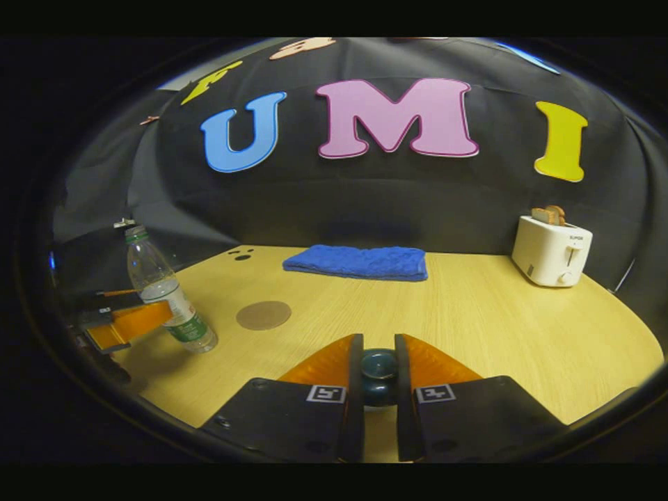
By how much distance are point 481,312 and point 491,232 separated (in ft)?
1.048

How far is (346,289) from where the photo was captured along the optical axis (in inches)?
16.96

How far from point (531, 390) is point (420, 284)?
31.6cm

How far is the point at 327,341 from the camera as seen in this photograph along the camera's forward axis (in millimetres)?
283

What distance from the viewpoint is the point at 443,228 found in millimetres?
534

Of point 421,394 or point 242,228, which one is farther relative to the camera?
point 242,228

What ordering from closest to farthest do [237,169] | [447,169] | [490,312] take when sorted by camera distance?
[490,312], [447,169], [237,169]

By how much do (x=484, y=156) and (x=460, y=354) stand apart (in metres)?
0.488

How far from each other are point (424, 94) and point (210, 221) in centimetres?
80.2

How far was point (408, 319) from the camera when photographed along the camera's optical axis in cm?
31.2

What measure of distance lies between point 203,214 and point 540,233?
1.005 metres

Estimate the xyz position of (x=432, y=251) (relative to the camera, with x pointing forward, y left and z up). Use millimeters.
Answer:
(581, -275, -2)

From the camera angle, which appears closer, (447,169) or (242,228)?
(447,169)

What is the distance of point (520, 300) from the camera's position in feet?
0.956

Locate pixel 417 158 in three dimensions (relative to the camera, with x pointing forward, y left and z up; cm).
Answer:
(46.5, -19.0, 25.3)

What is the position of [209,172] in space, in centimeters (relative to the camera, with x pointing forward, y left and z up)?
(66.3, 45.8, 31.0)

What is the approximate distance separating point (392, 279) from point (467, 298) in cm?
16.2

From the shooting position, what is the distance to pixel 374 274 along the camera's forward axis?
462 millimetres

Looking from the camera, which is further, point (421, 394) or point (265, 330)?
point (265, 330)

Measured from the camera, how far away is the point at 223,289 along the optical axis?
0.459 m

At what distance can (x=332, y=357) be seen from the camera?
0.355 ft

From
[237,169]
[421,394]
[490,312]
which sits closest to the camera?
[421,394]

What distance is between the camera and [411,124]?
0.421 metres
